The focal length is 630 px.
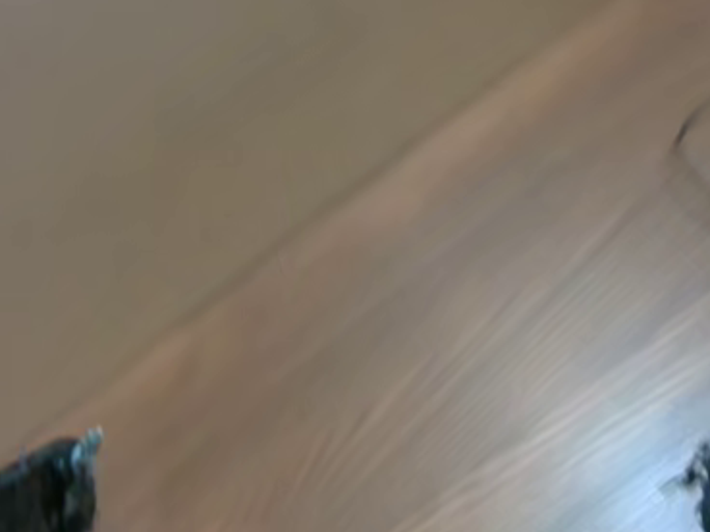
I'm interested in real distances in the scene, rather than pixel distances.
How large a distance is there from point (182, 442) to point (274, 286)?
0.671 feet

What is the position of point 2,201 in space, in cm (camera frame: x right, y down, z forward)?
(-33.4, -6.2, 62.0)

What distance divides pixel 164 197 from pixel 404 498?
396 millimetres

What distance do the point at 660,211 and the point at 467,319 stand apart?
0.726 ft

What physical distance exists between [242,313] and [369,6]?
383 millimetres

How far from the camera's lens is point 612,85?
700 millimetres

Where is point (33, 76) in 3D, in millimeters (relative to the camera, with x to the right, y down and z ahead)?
(-275, -164, 556)

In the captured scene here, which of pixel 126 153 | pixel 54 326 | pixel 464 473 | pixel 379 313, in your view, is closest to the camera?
pixel 464 473

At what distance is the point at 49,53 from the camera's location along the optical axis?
0.548 metres

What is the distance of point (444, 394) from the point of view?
2.009 ft

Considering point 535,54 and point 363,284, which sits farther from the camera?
point 535,54

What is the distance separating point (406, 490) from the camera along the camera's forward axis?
0.583 m

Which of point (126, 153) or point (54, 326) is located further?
point (54, 326)

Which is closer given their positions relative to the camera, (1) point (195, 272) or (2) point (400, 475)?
(2) point (400, 475)

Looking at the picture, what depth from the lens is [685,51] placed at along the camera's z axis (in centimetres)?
67.9

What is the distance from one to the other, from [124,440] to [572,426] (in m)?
0.511

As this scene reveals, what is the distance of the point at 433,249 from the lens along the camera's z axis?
2.291ft

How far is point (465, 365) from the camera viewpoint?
2.025 ft

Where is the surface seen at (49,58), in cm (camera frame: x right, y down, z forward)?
(-26.1, -17.8, 55.1)

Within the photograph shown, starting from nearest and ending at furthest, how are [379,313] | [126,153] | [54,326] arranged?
1. [126,153]
2. [379,313]
3. [54,326]

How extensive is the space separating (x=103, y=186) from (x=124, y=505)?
0.351m

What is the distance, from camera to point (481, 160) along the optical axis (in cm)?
72.9

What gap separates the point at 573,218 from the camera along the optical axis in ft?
2.103
